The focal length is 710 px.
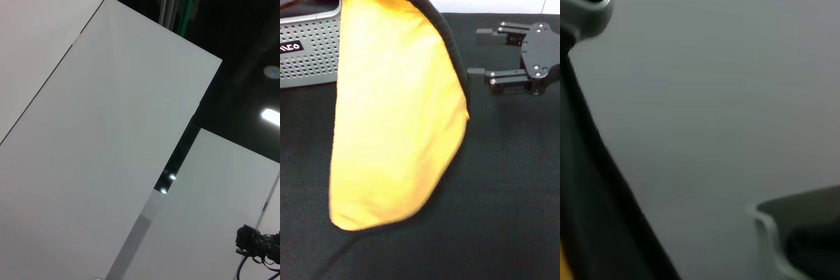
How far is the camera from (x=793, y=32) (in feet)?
2.526

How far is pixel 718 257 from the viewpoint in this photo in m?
0.778

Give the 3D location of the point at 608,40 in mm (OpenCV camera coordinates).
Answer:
(-94, -103, 732)

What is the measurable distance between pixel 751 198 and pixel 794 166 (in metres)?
0.059

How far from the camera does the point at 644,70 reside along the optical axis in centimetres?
74.1

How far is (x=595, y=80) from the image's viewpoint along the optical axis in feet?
2.404

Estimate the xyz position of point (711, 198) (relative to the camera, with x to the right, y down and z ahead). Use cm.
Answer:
(1.2, 6.3, 76.9)

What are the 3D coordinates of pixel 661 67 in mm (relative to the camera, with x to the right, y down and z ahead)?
(-40, -76, 745)

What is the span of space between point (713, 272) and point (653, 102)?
0.645ft

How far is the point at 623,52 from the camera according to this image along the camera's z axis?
73.6 centimetres

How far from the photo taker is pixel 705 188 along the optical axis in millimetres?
766

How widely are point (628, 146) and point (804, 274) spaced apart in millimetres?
281

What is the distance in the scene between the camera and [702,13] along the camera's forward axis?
0.748 m

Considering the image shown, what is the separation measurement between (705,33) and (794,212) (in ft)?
0.729

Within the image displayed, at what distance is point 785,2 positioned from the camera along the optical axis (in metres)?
0.765

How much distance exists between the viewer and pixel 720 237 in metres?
0.776

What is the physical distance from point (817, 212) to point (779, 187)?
13.0 cm

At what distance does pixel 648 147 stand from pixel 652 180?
0.035 meters
